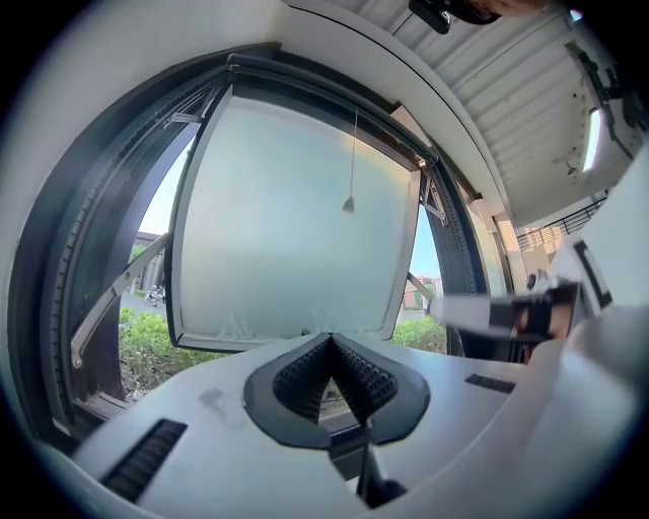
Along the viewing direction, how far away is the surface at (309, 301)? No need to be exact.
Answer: 468 mm
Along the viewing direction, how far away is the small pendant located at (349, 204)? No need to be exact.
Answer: 487 mm
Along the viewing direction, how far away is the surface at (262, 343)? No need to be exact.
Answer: 409 mm
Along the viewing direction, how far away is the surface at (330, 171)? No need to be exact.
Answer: 446 mm
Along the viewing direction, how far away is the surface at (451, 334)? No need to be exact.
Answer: 389 mm
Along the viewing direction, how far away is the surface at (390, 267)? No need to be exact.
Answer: 594 mm
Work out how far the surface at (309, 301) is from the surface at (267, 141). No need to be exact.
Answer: 497 mm
